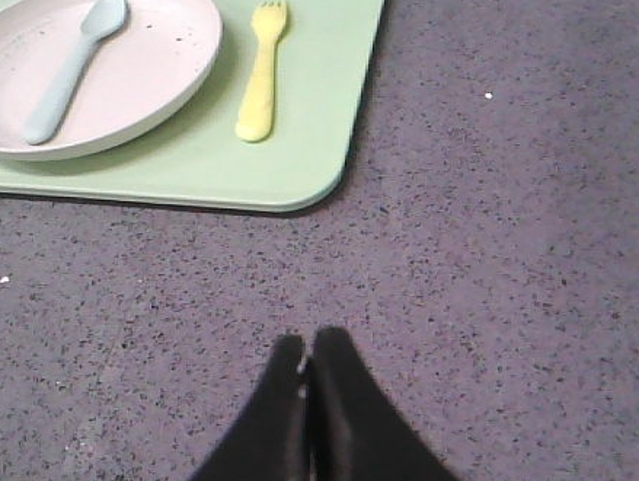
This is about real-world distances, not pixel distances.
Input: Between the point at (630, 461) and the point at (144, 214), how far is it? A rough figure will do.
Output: Approx. 273 millimetres
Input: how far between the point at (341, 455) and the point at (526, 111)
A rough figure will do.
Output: Approx. 386 millimetres
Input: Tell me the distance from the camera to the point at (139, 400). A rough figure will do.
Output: Approx. 337 millimetres
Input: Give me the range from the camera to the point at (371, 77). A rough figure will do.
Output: Approx. 469 millimetres
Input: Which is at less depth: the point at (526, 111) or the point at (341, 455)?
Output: The point at (341, 455)
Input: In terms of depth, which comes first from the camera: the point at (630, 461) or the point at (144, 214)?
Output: The point at (630, 461)
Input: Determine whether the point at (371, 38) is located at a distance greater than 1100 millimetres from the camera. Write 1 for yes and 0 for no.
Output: 0
